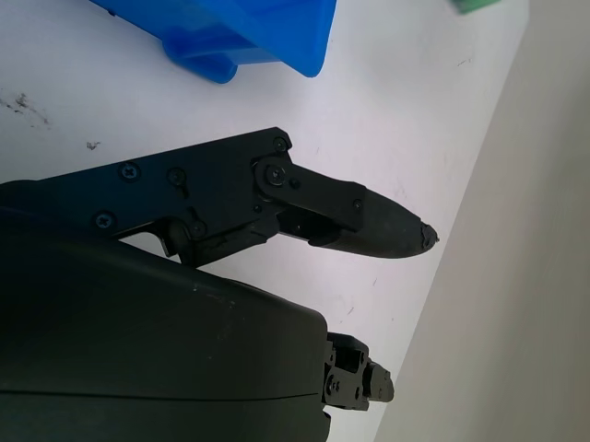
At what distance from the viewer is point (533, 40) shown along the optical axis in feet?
2.558

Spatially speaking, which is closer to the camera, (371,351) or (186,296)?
(186,296)

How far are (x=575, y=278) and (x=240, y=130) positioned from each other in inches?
29.06

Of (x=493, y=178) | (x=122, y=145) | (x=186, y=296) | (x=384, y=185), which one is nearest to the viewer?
(x=186, y=296)

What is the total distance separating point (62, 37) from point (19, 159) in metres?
0.054

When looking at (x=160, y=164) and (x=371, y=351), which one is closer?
(x=160, y=164)

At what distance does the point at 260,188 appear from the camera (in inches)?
3.27

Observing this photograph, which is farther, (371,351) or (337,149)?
(371,351)

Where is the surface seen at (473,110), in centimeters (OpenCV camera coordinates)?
(28.9, -19.0, 60.9)

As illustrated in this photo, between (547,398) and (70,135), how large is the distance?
806 millimetres

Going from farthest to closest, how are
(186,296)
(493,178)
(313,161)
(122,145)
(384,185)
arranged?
(493,178) → (384,185) → (313,161) → (122,145) → (186,296)

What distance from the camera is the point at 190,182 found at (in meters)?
0.075

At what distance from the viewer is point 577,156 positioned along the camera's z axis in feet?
2.406

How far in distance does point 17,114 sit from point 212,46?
8.4 cm

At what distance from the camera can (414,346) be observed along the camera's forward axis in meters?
0.561

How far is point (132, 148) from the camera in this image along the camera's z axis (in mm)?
179

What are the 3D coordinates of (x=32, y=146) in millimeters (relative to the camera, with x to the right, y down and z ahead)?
(-110, -31, 147)

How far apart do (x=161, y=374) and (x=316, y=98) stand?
25.9 cm

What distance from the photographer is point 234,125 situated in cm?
22.7

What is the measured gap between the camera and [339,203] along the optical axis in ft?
0.312

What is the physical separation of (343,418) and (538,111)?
0.721 meters

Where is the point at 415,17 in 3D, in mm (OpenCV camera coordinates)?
(124, -225, 395)

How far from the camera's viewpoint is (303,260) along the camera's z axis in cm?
30.7
